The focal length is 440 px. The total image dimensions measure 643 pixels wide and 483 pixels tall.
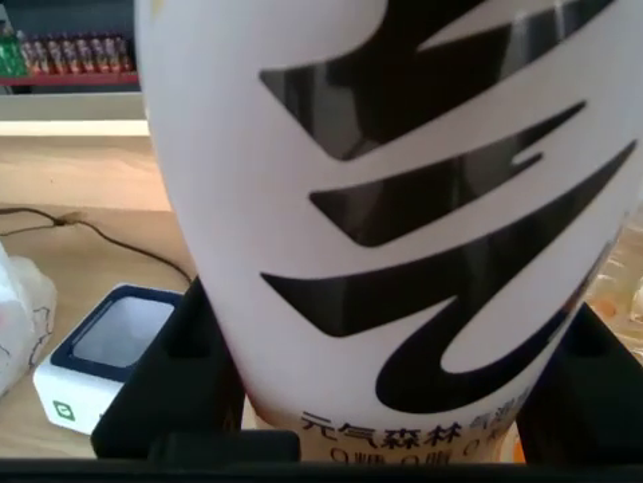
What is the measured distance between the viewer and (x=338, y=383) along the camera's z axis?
0.222 feet

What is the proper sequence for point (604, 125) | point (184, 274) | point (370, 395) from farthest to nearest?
point (184, 274)
point (370, 395)
point (604, 125)

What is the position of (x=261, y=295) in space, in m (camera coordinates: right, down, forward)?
(-0.008, 0.008, 0.062)

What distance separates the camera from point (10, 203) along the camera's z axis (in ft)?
2.416

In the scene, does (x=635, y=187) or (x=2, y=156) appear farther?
(x=2, y=156)

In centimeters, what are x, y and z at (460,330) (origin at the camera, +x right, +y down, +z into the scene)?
(1.9, 1.2, 6.0)

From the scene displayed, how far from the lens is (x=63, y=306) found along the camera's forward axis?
18.90 inches

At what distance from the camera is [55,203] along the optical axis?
710 mm

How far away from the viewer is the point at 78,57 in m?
2.001

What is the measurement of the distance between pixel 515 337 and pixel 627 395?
0.090 ft

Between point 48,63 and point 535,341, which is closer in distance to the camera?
point 535,341

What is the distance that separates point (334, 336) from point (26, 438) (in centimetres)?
38.5

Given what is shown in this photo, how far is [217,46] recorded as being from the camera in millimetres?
44

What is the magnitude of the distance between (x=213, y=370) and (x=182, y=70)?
0.054m

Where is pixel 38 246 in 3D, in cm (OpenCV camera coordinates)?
(-37.6, 0.6, 59.8)

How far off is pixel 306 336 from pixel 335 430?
23 mm

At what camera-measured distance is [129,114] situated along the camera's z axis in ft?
1.729

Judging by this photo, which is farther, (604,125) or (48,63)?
(48,63)

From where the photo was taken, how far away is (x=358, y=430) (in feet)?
0.242

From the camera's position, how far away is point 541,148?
0.046 m

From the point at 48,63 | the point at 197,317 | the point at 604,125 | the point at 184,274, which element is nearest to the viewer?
the point at 604,125

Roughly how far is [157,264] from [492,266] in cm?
52.0

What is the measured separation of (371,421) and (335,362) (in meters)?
0.015
